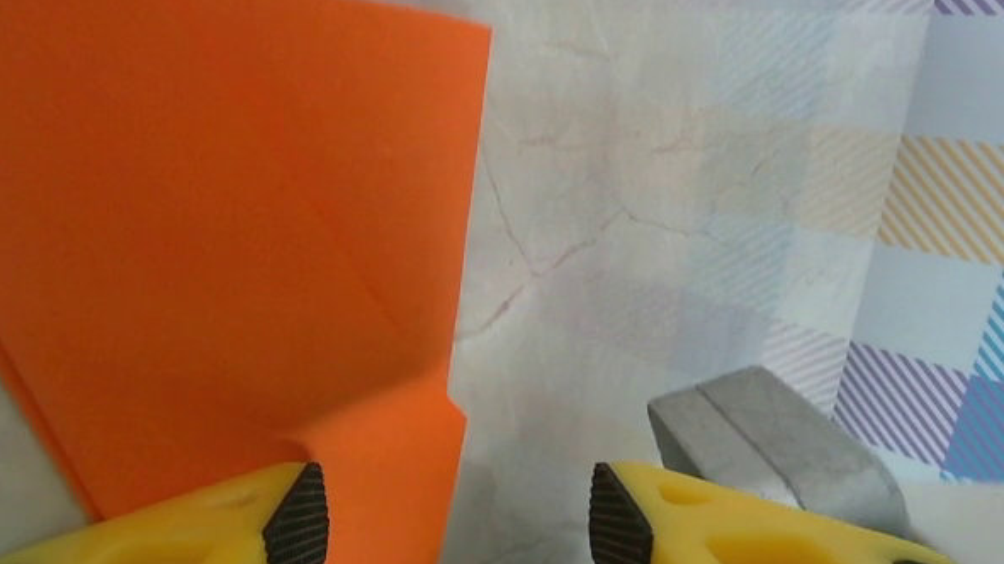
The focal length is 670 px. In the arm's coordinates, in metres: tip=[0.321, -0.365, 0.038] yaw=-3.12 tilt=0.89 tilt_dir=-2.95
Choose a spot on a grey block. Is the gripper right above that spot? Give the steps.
Grey block: at (768, 447)
Spot straight below the gripper: (363, 446)
Error right in the picture ~ 0.040 m
Error up in the picture ~ -0.001 m
Picture right, in the arm's axes = (cos(yaw), sin(yaw)) = (cos(-3.12), sin(-3.12)) = (-1.000, -0.022)
Picture up, in the arm's axes = (-sin(yaw), cos(yaw)) = (0.022, -1.000)
Move = error right * picture right + error up * picture up = 0.040 * (-1.000, -0.022) + (-0.001) * (0.022, -1.000) = (-0.040, 0.000) m
New position = tip + move = (0.321, -0.365) + (-0.040, 0.000) = (0.281, -0.365) m
Length of the move = sqrt((-0.040)**2 + 0.000**2) = 0.040 m
Lined up (within 0.02 m)? 0.040 >= 0.02, so no
